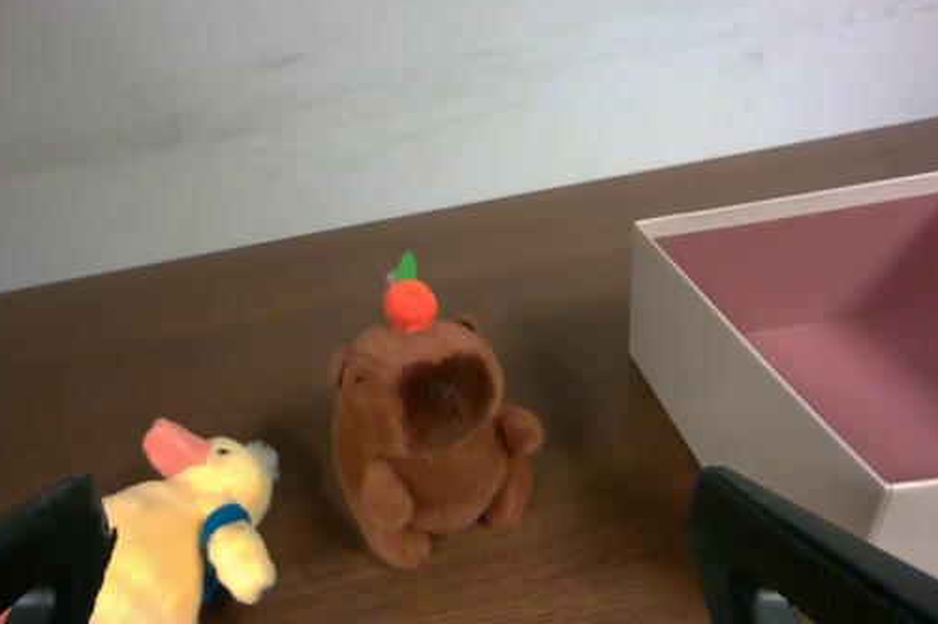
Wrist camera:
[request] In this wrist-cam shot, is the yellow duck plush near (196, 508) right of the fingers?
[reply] no
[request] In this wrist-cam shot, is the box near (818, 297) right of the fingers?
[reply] yes
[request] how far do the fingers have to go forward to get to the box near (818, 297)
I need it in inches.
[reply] 10.1 inches
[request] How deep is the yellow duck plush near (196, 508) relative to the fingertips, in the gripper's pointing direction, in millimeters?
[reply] 127 millimeters
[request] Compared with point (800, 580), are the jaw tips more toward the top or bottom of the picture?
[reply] top
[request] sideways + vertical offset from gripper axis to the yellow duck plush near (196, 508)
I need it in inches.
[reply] left: 3.6 inches, down: 5.3 inches
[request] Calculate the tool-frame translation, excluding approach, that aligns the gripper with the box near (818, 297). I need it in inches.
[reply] right: 9.9 inches, down: 3.7 inches
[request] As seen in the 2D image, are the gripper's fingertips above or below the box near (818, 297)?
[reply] below
